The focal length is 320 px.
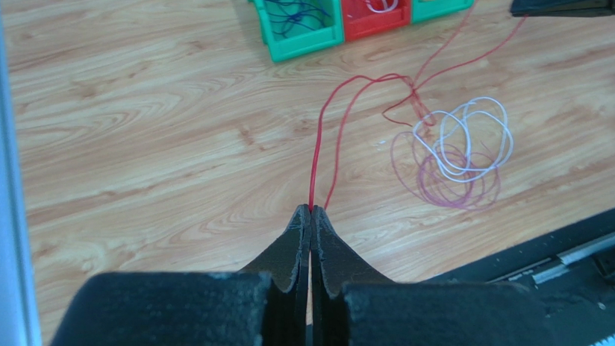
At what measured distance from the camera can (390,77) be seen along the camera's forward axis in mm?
533

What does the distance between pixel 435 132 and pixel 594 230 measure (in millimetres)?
285

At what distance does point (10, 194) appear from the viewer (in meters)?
0.457

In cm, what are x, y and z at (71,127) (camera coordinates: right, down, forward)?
(-35.6, -6.9, 48.7)

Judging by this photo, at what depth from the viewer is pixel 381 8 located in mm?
560

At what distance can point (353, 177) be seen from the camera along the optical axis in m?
0.486

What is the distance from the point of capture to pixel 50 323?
0.418 m

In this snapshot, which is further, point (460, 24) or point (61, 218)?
point (460, 24)

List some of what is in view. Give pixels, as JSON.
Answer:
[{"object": "red cable", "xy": [316, 152]}]

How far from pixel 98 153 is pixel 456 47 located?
606 millimetres

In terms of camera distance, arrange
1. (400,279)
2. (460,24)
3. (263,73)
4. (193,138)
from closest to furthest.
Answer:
(400,279) → (193,138) → (263,73) → (460,24)

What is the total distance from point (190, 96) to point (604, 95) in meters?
0.700

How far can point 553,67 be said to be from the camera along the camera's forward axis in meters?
0.553

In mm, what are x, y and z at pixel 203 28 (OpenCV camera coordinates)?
(-175, -242, 541)

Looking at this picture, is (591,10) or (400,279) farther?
(400,279)

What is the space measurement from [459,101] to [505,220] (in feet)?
0.663

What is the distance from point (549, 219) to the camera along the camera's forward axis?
0.482 m

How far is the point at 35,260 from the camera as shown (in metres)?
0.437
